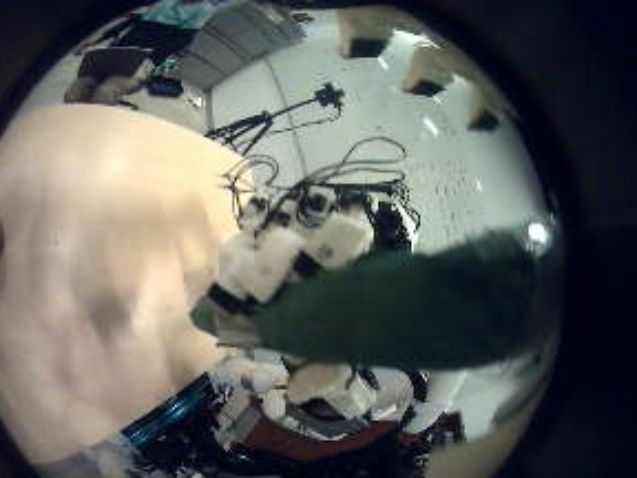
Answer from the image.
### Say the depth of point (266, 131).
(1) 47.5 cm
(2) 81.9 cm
(2) 81.9 cm

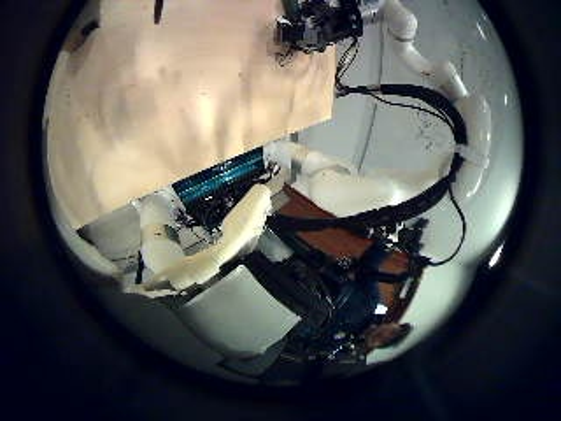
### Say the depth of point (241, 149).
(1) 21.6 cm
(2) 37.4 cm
(2) 37.4 cm

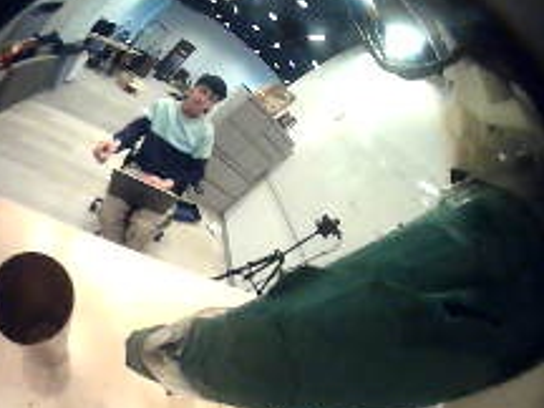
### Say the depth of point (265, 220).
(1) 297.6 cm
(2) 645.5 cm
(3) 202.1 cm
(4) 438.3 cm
(3) 202.1 cm

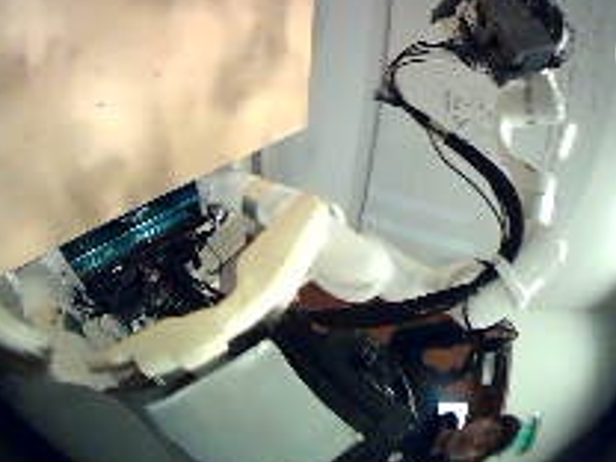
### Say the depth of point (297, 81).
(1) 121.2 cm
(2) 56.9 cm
(2) 56.9 cm

